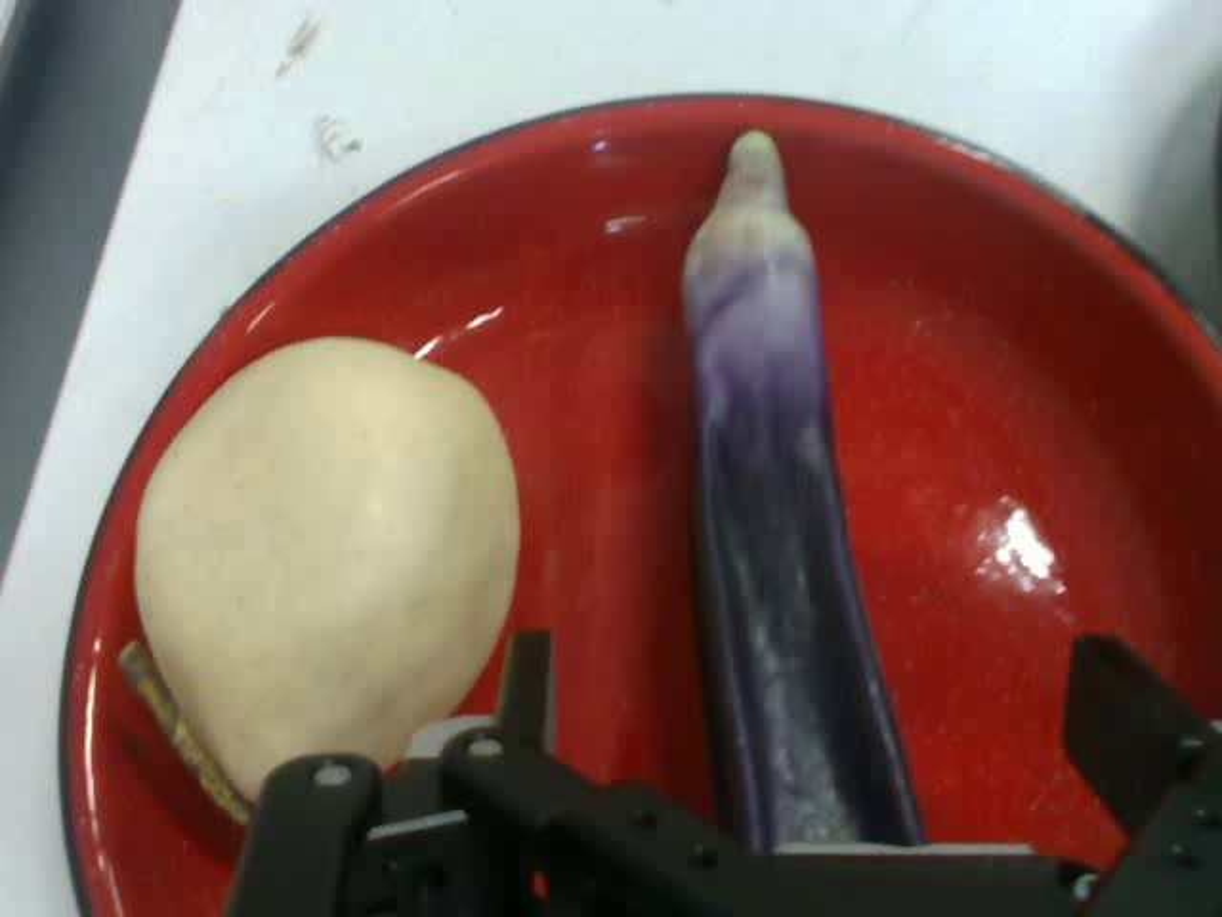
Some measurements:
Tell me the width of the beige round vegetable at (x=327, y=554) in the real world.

roughly 7.2 centimetres

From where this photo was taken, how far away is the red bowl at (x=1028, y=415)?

Roughly 24.9 centimetres.

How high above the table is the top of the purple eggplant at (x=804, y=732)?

Its top is 4.2 centimetres up.

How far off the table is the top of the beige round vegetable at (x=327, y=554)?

Its top is 6.8 centimetres up.

